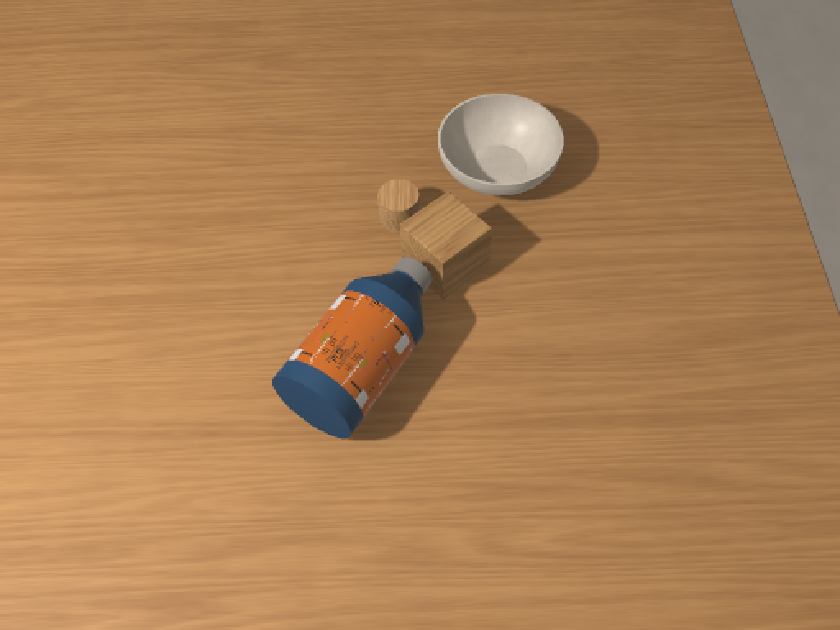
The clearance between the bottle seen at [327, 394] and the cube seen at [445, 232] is 0.8 cm.
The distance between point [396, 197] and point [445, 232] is 6.9 cm.
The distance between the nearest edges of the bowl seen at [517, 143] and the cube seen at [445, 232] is 2.7 cm.
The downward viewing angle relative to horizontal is 57°.
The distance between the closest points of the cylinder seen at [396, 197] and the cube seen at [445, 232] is 2.0 cm.
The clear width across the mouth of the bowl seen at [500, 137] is 10.1 cm.
